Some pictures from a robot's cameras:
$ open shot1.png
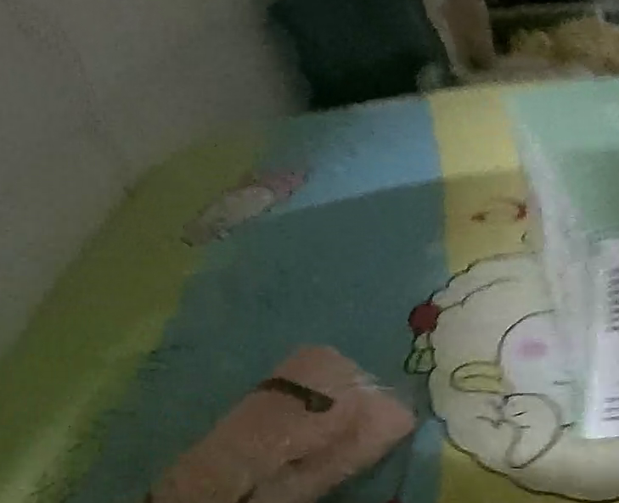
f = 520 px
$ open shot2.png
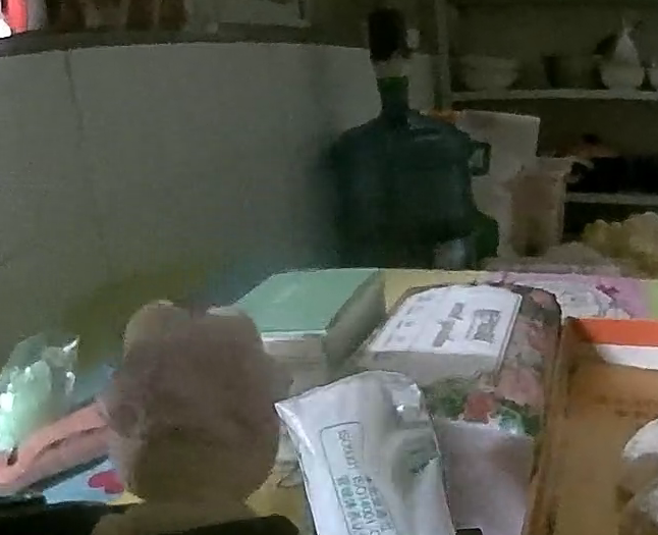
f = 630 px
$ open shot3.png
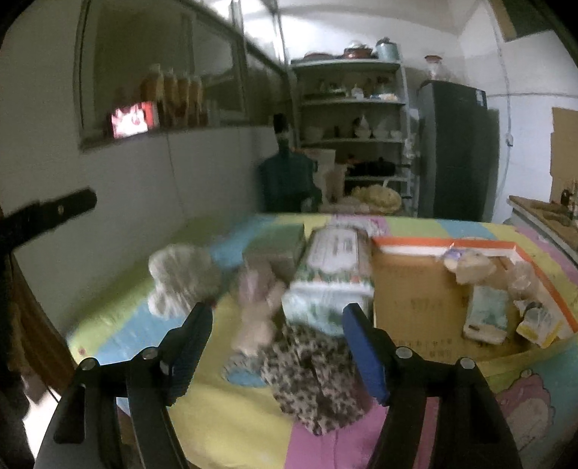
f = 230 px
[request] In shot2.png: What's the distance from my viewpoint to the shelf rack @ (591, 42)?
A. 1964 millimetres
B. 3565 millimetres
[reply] A.
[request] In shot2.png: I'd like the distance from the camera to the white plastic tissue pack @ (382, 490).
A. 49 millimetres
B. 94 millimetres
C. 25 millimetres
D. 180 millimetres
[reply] B.
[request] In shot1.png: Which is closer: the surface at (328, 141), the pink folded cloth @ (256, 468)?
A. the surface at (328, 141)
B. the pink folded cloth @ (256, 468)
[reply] B.
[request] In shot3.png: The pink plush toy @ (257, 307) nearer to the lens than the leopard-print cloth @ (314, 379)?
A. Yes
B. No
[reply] B.
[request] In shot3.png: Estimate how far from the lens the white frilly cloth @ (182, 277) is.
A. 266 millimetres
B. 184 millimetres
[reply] A.
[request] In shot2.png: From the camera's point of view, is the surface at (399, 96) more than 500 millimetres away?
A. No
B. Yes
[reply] B.
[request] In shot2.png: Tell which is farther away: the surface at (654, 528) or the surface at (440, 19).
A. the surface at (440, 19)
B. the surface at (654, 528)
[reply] A.
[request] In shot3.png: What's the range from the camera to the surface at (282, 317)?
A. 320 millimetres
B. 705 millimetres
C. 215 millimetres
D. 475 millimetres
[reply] C.
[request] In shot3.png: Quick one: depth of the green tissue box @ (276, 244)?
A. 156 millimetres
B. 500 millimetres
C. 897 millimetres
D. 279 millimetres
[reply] D.
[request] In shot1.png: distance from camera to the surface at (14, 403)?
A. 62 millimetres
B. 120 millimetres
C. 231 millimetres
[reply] C.
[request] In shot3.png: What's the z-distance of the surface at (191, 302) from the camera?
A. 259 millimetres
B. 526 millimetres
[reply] A.
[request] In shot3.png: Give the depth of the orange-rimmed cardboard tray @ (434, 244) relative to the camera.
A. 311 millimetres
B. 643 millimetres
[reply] A.
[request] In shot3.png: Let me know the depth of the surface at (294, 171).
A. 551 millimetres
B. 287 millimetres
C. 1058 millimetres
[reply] C.
